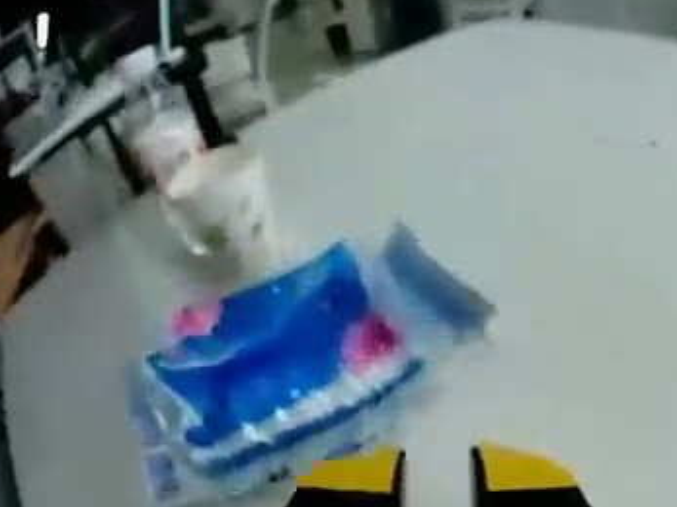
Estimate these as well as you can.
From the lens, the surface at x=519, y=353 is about 19.0 cm away.
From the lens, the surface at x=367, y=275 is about 25.2 cm away.
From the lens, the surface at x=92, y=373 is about 27.5 cm away.
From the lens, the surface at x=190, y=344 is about 20.7 cm away.
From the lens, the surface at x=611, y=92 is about 40.3 cm away.
